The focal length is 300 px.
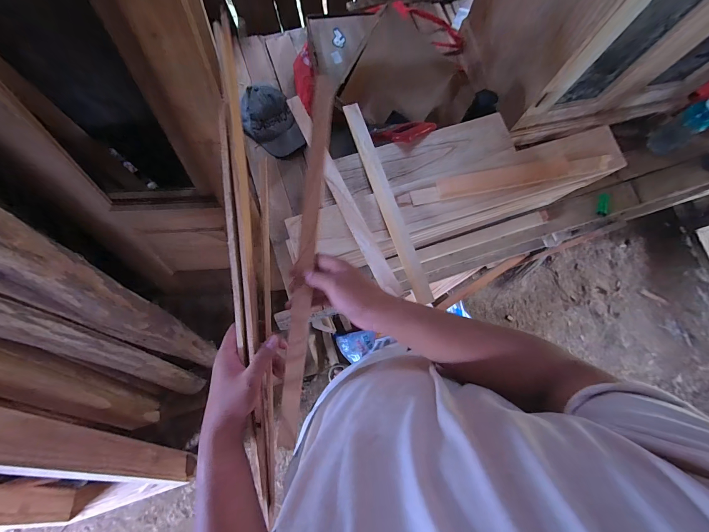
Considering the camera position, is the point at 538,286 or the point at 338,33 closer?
the point at 338,33

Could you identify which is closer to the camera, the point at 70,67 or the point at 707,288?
the point at 70,67

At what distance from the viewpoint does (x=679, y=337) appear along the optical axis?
1.412m

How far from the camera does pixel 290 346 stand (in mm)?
443

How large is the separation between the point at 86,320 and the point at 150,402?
64.6cm

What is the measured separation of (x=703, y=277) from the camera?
1.451m

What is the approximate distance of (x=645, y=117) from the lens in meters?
0.948

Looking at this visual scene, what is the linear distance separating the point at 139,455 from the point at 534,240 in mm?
1486

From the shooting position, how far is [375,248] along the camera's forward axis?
2.014 ft

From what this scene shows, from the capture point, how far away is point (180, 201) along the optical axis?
1012 mm

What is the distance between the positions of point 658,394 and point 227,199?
1.639 feet

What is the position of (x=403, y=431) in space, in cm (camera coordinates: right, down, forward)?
(4.7, 15.9, 28.9)

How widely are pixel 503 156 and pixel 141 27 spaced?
761mm

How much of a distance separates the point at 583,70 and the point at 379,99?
0.493 meters

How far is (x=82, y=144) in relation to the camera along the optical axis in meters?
1.082

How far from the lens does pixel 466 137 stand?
2.375 feet

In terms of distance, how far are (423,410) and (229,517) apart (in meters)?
0.281

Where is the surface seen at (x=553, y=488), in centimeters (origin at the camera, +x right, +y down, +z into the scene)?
(11.9, 13.3, 17.9)

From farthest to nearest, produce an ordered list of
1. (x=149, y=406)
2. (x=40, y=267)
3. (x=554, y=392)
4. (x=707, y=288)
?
1. (x=707, y=288)
2. (x=149, y=406)
3. (x=40, y=267)
4. (x=554, y=392)

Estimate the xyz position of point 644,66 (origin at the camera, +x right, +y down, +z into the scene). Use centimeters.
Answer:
(74.7, -51.6, 77.3)

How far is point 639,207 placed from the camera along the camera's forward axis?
37.78 inches

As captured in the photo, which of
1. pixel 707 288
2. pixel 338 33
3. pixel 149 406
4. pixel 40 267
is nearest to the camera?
pixel 40 267

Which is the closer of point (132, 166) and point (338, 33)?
point (338, 33)
